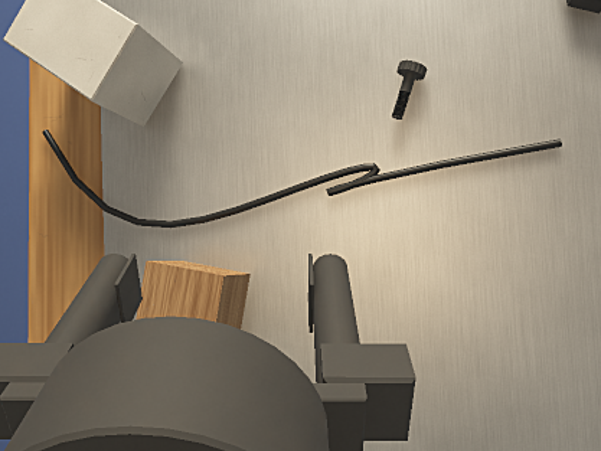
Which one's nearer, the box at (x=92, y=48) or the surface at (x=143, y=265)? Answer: the box at (x=92, y=48)
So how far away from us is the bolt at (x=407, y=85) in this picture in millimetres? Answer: approx. 268 mm
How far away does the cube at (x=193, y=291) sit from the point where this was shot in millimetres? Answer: approx. 252 mm
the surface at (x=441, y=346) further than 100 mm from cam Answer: yes
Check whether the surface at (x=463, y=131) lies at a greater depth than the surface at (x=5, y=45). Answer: no
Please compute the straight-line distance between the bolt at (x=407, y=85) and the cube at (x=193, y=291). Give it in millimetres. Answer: approx. 146 mm
